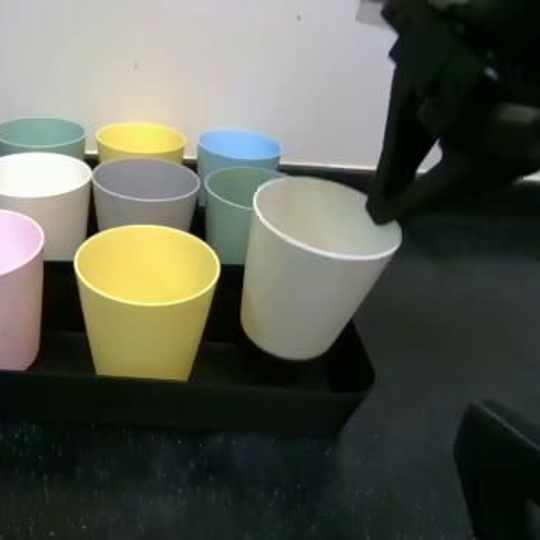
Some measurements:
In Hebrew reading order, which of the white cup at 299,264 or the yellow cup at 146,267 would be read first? the white cup
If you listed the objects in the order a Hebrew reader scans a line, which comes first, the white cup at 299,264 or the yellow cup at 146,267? the white cup
